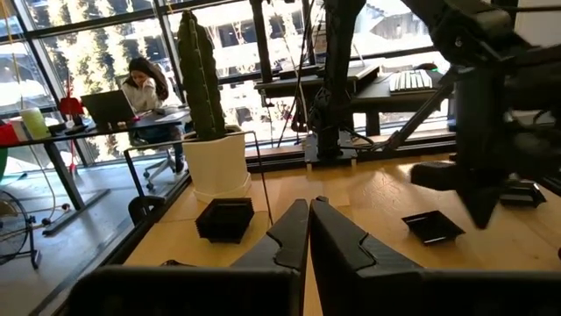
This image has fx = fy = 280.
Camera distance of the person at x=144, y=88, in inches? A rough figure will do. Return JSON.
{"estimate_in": 97}

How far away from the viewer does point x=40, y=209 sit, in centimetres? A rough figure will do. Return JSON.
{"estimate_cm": 261}

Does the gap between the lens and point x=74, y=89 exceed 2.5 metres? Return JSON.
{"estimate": true}

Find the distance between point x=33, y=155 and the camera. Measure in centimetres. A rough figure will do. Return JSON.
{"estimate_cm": 291}

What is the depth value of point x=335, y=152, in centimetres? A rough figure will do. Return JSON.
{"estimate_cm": 70}

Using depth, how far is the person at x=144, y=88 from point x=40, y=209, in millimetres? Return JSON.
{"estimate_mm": 1519}

